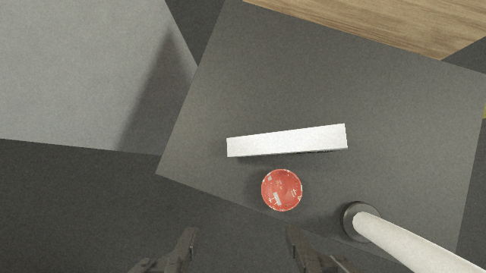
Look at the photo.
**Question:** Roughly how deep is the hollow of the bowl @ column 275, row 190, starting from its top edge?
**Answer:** 0.031 meters

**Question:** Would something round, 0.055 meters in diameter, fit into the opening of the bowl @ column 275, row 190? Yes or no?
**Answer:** Yes

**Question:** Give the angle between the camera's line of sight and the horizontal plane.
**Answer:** 82°

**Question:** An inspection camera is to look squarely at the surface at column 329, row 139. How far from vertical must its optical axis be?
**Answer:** 26°

